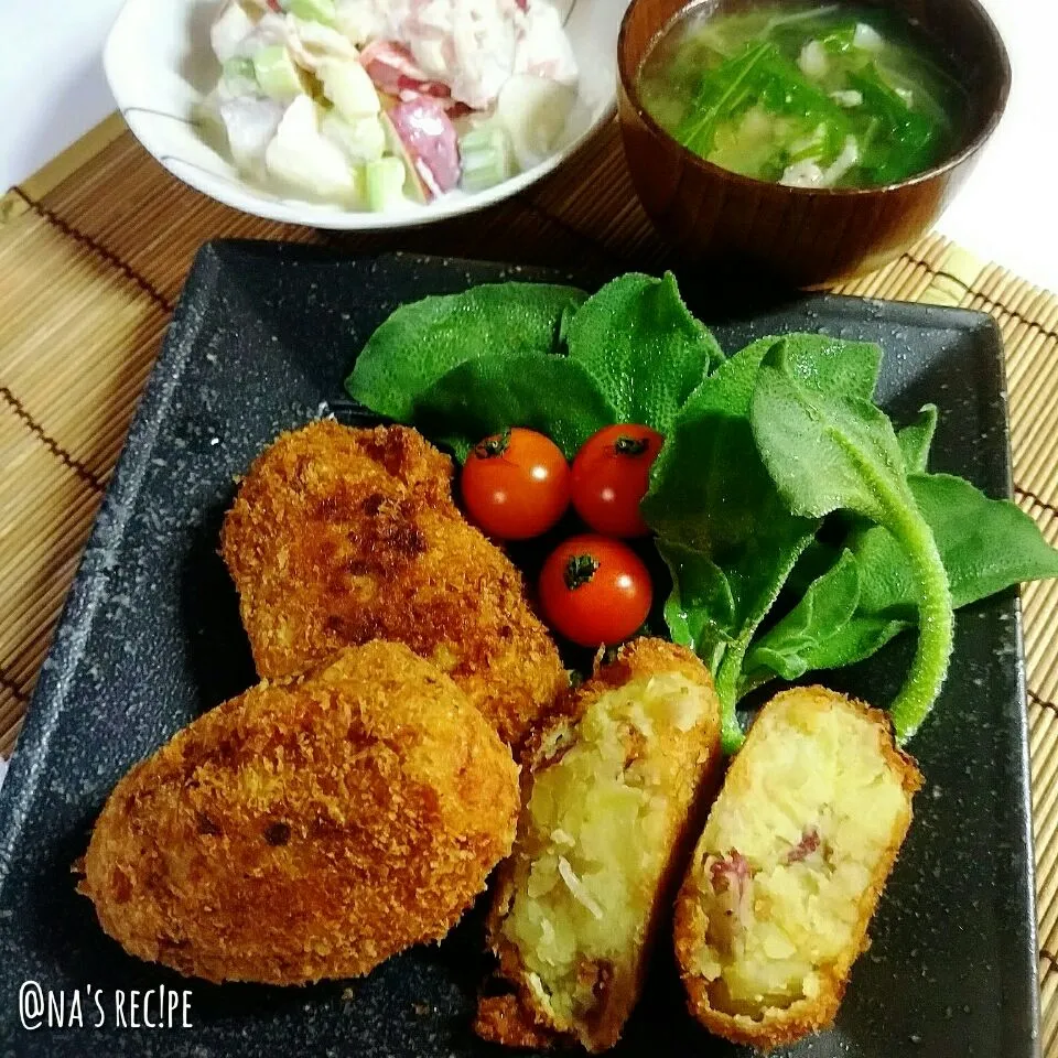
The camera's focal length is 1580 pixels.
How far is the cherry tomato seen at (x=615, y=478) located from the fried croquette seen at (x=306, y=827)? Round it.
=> 11 centimeters
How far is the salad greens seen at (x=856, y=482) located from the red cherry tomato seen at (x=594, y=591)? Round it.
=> 6 centimeters
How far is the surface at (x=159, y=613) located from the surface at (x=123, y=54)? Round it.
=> 16 centimeters
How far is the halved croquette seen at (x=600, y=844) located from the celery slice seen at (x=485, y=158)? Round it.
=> 19 centimeters
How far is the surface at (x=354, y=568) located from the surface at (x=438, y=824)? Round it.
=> 7 centimeters
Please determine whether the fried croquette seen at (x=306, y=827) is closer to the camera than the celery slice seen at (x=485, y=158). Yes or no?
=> yes
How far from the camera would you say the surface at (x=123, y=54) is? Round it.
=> 42 centimeters
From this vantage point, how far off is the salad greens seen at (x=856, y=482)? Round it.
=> 33 centimeters
